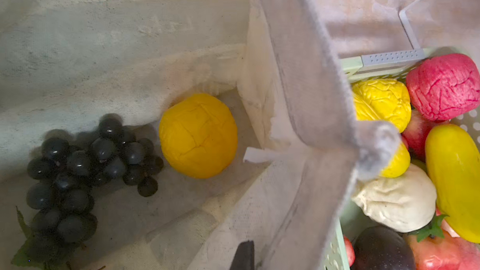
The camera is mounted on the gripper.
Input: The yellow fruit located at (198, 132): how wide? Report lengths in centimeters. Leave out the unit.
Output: 6.5
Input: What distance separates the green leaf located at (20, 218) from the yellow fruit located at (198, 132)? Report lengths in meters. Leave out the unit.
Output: 0.171
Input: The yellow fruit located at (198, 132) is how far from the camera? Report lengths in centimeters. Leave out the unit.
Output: 22.2
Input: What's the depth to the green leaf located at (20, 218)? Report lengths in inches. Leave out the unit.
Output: 9.0
